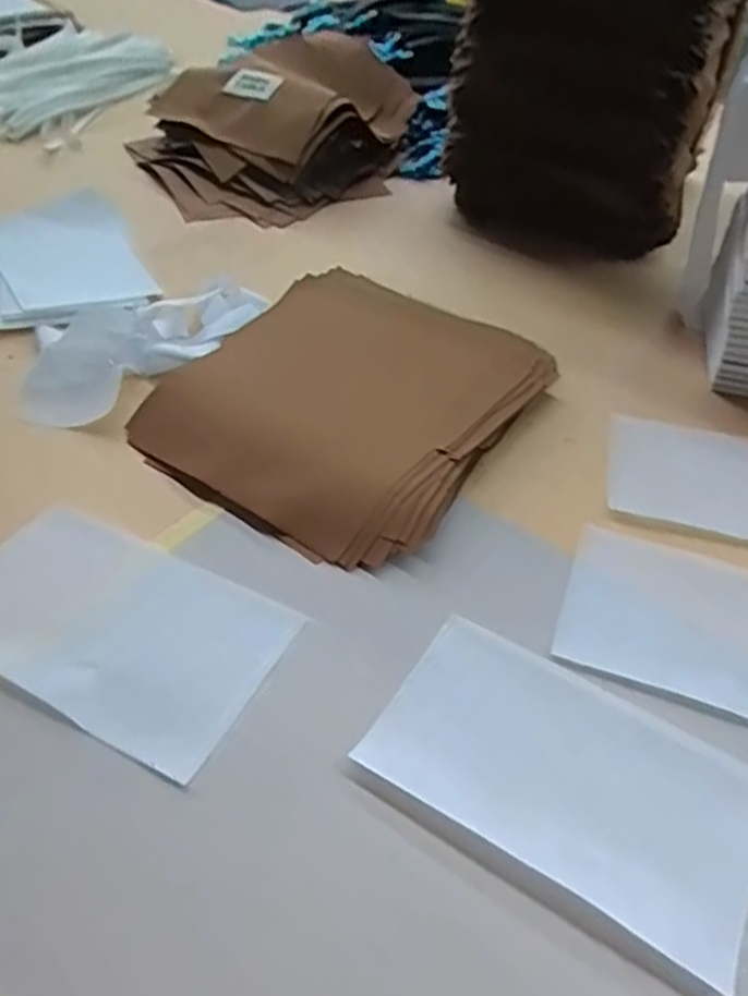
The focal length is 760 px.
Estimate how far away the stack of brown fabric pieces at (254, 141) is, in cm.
84.2
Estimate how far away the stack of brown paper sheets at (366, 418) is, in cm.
54.1
